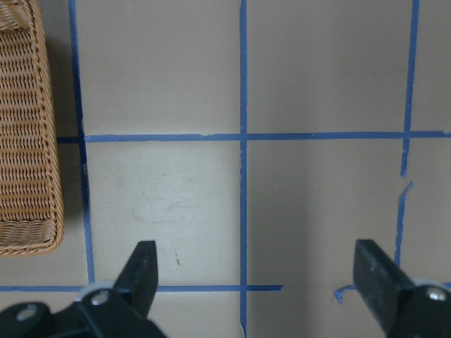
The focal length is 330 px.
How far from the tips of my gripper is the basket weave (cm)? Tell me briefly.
The basket weave lies roughly 43.7 cm from the fingertips.
